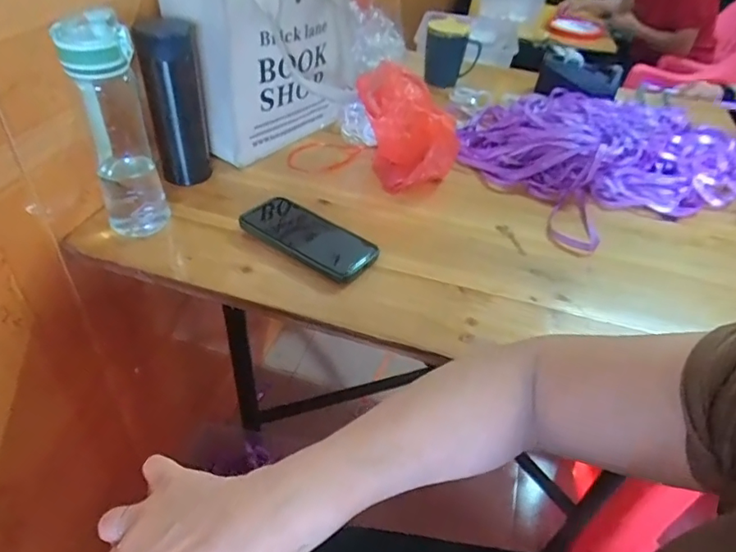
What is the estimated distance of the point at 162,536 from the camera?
0.892ft

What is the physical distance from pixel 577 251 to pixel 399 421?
41.9cm

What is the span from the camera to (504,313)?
0.562 m

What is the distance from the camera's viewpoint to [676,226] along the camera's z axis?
2.367ft

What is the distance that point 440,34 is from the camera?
1.011m

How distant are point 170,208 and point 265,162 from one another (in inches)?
6.32

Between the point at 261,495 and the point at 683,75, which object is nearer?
the point at 261,495

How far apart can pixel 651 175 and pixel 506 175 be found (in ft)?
0.696

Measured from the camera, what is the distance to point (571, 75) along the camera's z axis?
40.59 inches

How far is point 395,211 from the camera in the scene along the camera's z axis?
691 millimetres

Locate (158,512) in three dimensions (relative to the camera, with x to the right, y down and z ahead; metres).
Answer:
(-0.115, 0.130, 0.285)

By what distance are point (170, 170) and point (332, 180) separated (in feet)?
0.732

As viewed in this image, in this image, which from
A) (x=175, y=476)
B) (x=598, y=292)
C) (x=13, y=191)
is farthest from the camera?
(x=598, y=292)

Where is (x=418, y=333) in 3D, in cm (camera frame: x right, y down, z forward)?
(5.2, 5.9, 52.8)

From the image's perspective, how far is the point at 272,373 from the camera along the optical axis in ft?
4.533

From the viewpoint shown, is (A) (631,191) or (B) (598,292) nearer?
(B) (598,292)

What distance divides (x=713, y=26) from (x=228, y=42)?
2.502 metres

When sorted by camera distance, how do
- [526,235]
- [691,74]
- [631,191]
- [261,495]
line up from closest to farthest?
[261,495] → [526,235] → [631,191] → [691,74]

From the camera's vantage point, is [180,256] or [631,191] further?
[631,191]

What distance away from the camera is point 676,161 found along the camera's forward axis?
76.7cm

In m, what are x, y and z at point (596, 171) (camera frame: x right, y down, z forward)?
(0.330, -0.152, 0.751)

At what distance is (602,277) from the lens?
0.622m

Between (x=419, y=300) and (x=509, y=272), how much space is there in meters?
0.127
